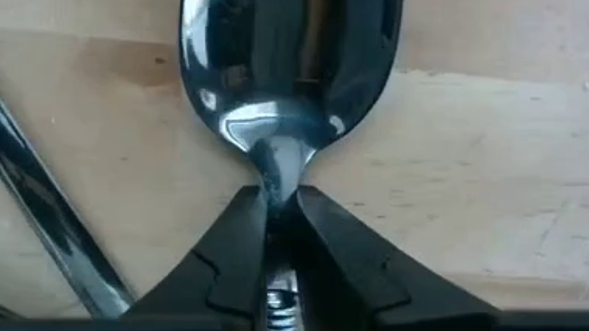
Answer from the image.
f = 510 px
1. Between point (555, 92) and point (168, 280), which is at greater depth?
point (555, 92)
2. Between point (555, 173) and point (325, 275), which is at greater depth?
point (555, 173)
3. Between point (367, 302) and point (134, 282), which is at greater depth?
point (134, 282)
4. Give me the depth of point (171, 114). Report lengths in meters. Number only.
0.092
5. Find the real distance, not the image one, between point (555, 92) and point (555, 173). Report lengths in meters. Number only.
0.017
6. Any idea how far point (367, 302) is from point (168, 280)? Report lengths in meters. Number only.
0.026
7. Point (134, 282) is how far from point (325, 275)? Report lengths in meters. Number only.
0.039
